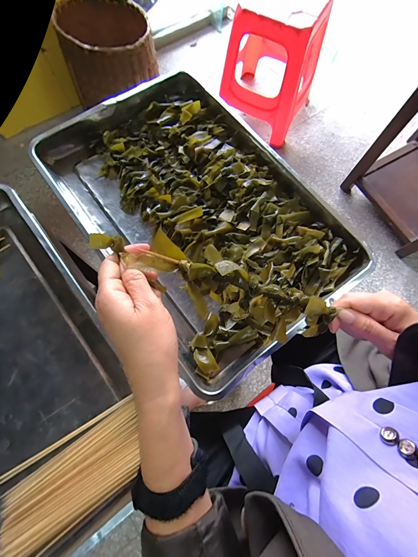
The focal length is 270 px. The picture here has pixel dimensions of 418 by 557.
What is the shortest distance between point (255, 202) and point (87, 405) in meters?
0.458

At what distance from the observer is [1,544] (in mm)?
381

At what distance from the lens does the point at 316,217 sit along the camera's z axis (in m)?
0.514

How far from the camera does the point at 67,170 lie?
0.561m

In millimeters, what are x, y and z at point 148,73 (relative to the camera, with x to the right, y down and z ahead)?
(-221, -752, 991)

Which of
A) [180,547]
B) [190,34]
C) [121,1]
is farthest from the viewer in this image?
[190,34]

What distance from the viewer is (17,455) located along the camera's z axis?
418mm

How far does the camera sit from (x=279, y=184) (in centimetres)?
54.1

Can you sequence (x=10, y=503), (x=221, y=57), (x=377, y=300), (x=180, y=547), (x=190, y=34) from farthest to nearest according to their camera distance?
(x=190, y=34) > (x=221, y=57) > (x=10, y=503) > (x=377, y=300) > (x=180, y=547)

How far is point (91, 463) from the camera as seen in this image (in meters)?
0.410

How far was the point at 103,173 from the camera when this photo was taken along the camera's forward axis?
551 millimetres

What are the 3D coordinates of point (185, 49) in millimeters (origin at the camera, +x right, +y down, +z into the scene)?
(-129, -1267, 1495)

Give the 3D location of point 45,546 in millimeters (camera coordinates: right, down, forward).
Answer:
(-230, 378, 381)

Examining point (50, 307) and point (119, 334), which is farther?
point (50, 307)

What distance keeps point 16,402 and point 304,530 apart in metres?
0.464

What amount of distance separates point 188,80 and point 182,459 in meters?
0.692

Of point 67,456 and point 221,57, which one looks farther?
point 221,57

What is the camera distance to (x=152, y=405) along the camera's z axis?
0.204m

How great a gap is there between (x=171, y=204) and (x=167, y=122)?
197 mm

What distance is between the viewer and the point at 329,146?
123.2 centimetres

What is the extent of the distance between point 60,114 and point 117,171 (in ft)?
3.194

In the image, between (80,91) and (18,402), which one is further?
(80,91)

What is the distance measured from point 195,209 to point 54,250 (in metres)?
0.263
